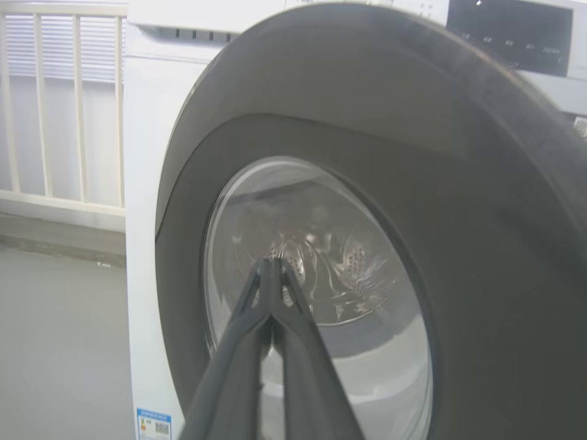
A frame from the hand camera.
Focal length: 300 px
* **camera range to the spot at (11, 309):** 887 millimetres
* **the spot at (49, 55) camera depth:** 1024 millimetres
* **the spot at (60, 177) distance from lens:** 1189 millimetres
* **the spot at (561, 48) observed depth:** 337 millimetres
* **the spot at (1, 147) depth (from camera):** 1157 millimetres
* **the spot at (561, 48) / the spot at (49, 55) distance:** 1437 millimetres
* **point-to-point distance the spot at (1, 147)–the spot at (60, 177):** 277 millimetres
